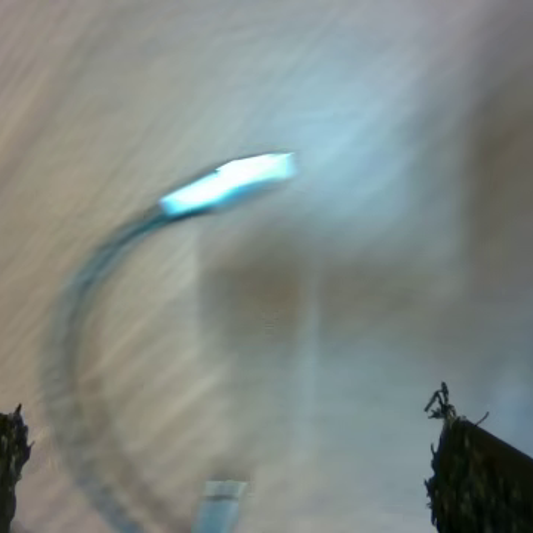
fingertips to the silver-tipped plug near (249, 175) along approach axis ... 2.9 inches
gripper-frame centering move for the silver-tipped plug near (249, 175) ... right by 0.2 inches and up by 1.4 inches
